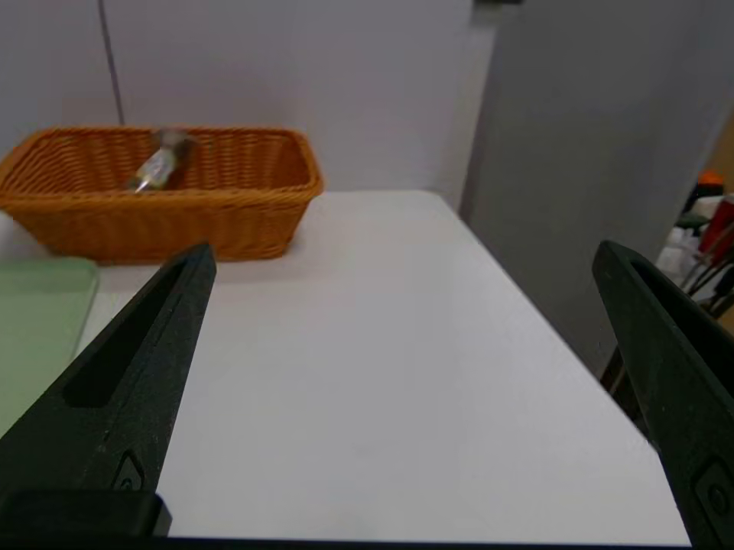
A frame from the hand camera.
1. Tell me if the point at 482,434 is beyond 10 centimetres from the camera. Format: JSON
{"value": true}
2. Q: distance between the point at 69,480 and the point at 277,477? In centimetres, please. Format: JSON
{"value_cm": 26.1}
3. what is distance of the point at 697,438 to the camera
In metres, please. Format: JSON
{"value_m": 0.079}
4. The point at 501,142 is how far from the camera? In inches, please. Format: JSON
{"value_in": 36.5}
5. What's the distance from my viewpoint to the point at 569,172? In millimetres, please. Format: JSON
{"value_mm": 925}
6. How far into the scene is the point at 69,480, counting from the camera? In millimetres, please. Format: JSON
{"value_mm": 60}
